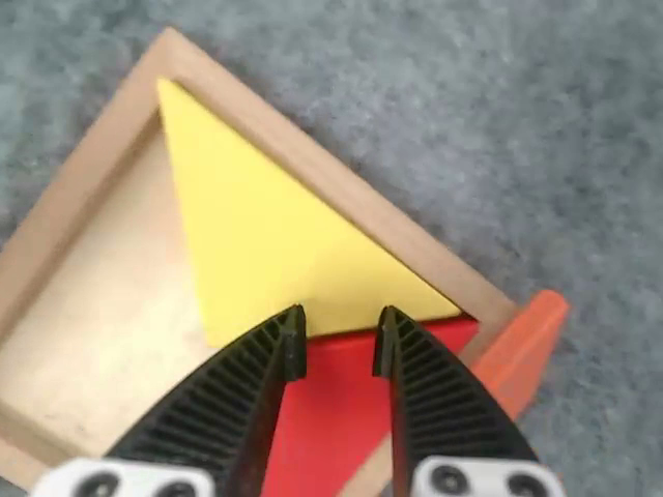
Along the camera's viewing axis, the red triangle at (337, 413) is 13 centimeters out.
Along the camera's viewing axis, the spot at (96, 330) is 13 centimeters out.
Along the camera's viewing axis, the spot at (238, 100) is 12 centimeters out.
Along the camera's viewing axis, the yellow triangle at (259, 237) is 12 centimeters out.
